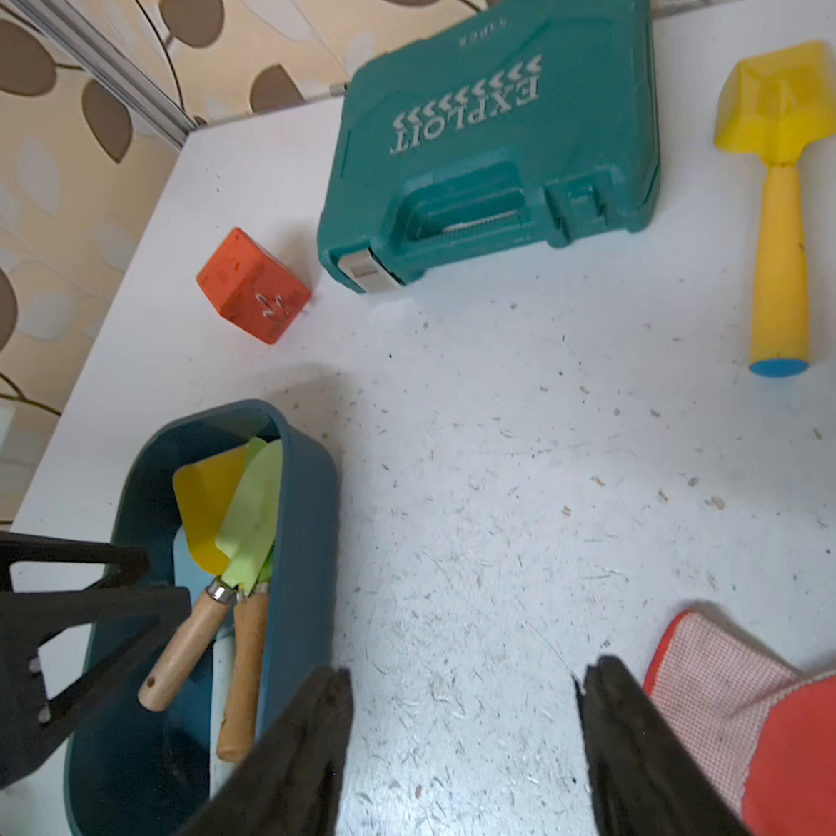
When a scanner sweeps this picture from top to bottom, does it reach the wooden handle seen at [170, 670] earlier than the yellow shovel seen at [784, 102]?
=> no
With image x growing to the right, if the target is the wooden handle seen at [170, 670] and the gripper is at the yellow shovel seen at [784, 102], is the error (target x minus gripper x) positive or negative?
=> negative
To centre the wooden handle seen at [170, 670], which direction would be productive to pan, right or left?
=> left
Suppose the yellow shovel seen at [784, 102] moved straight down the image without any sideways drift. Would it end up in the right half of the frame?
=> yes
